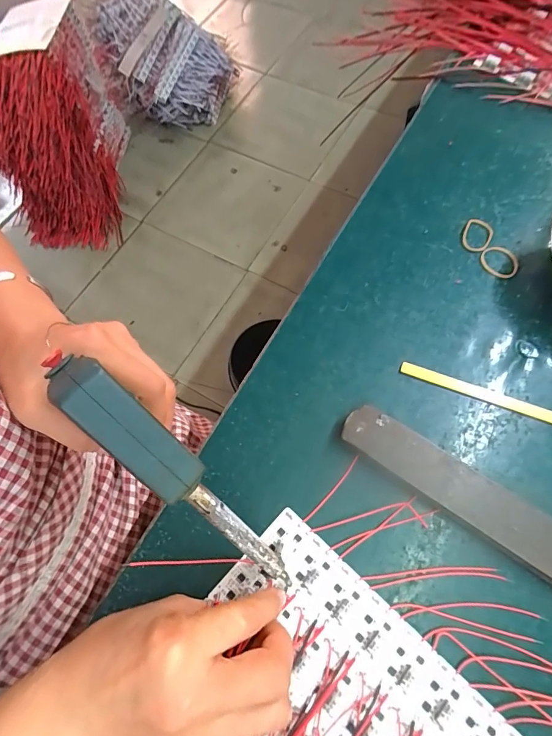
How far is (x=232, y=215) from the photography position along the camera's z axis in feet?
4.465

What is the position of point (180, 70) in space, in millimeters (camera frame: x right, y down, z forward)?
(-347, -1073, 1470)

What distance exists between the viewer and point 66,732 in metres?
0.191

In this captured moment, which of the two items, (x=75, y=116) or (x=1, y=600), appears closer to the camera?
(x=1, y=600)

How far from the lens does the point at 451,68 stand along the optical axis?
0.441 metres

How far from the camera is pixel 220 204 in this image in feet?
4.550

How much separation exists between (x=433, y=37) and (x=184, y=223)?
100.7cm

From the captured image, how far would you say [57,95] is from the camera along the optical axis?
44.51 inches

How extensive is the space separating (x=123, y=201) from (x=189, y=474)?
1.420 meters

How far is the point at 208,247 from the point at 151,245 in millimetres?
193

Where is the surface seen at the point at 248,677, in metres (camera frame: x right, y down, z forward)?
(-0.013, 0.150, 0.191)

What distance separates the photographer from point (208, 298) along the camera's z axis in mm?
1194

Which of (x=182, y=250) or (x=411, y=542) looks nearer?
(x=411, y=542)

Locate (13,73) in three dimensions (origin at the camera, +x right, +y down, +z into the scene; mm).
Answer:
(-737, -825, 1124)

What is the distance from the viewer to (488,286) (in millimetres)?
350

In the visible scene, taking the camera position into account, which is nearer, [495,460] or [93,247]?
[495,460]

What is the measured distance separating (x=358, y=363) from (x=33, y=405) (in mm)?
229

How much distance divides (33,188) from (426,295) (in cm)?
130.2

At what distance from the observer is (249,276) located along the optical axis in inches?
48.27

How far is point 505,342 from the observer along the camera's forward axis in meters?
0.328

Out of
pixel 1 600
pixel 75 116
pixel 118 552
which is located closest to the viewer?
pixel 1 600

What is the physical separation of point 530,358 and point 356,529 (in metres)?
0.194

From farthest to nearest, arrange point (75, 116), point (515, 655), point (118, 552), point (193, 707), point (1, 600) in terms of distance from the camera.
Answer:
1. point (75, 116)
2. point (118, 552)
3. point (1, 600)
4. point (515, 655)
5. point (193, 707)
